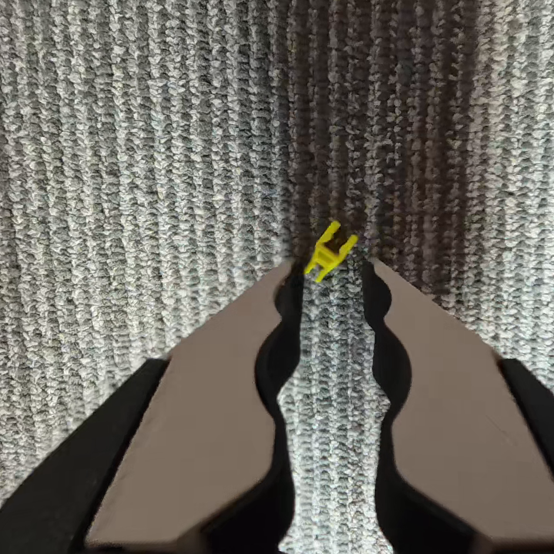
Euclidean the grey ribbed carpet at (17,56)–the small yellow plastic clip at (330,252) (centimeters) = 11.9
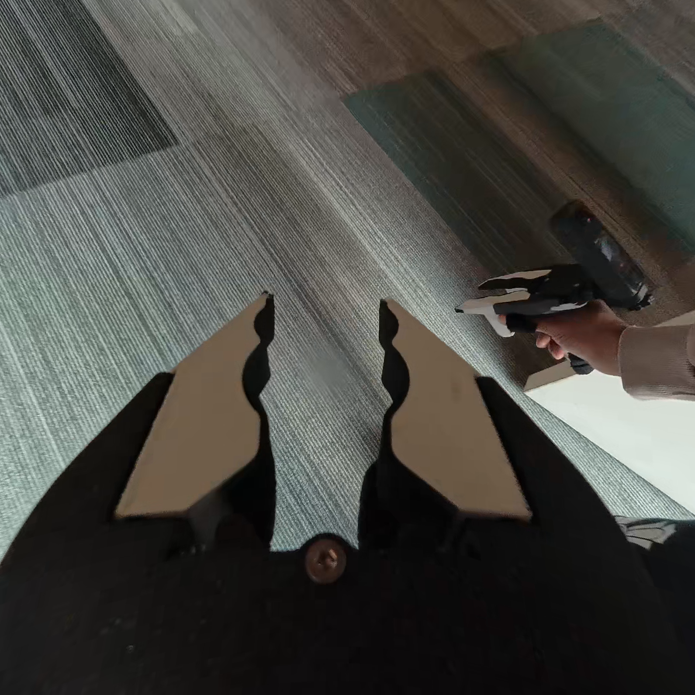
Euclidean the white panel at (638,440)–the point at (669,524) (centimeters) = 27.5
